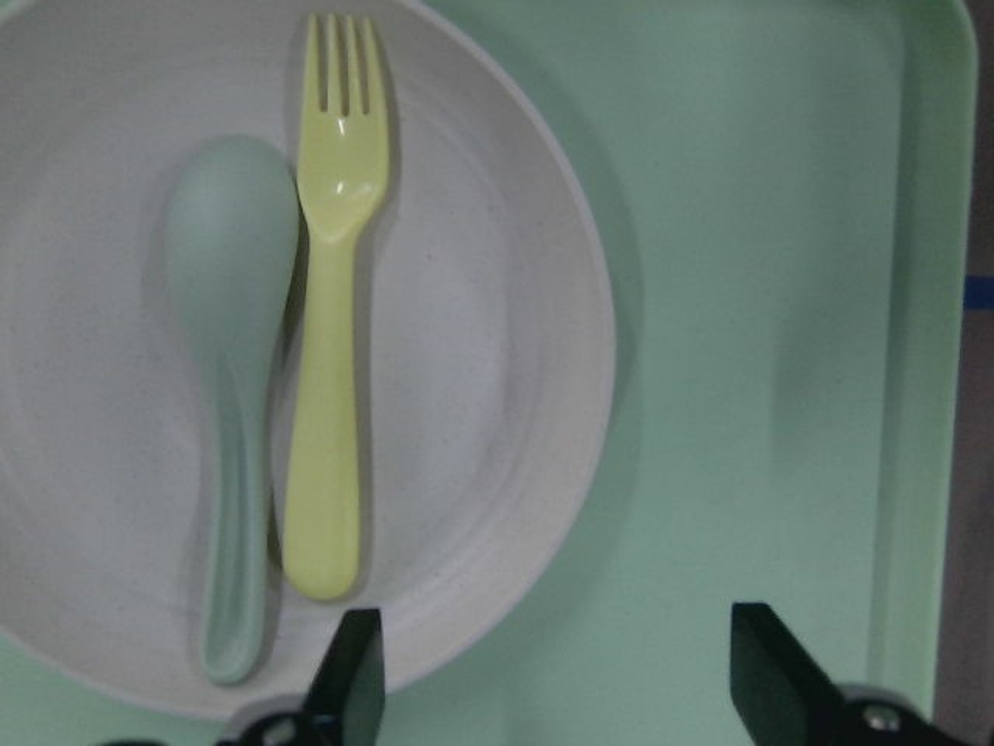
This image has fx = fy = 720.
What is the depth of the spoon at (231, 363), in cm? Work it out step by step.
Real span: about 15.4 cm
Edges: (231, 135), (231, 683)
Span in pixels = 683 - 135 = 548 px
Distance = focal length * real span / span in pixels = 720 * 15.4 / 548 = 20.2 cm
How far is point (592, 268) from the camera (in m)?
0.193
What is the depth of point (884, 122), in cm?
21.1
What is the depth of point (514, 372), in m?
0.212
